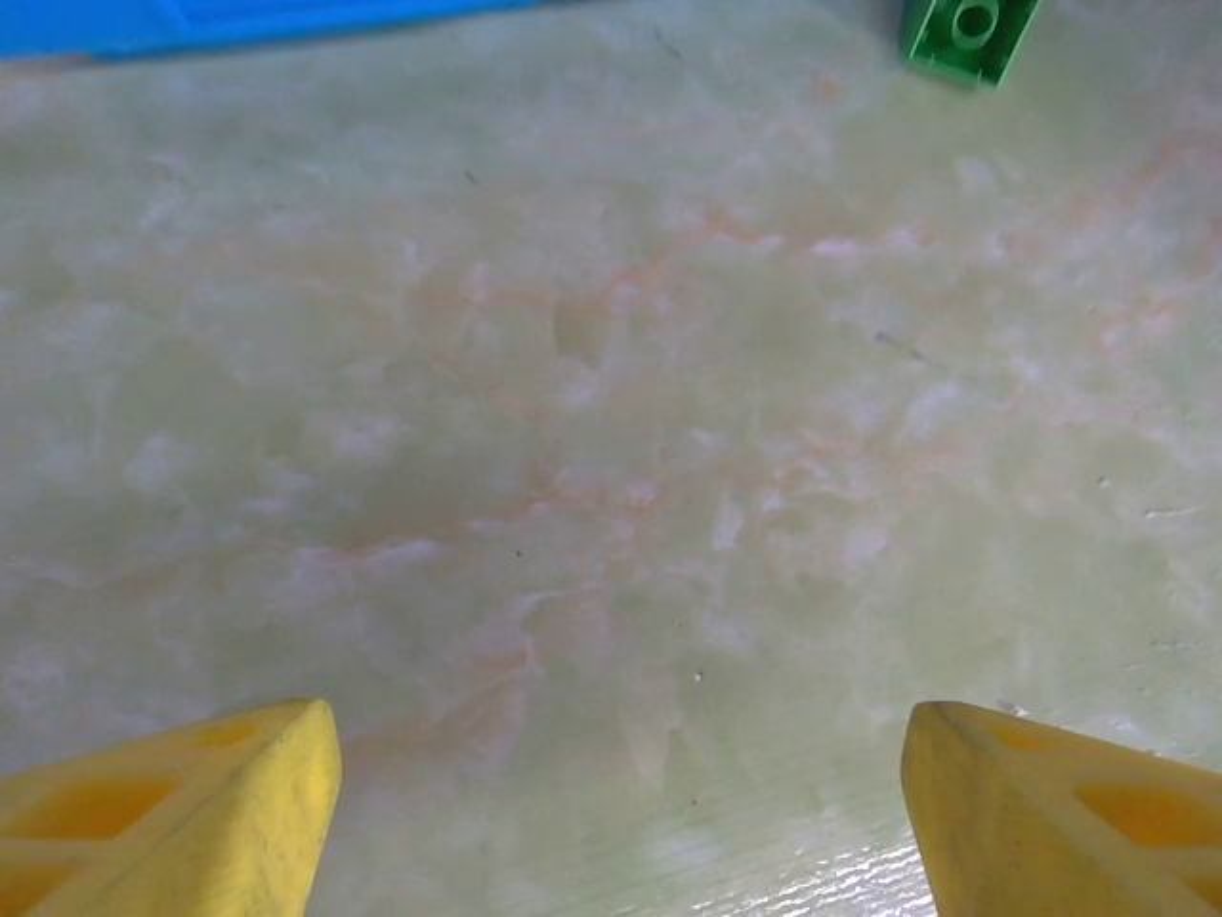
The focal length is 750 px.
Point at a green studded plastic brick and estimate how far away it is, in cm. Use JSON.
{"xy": [965, 39], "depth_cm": 23.5}
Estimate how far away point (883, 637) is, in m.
0.20
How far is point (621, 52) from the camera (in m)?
0.23
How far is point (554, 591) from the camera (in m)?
0.19
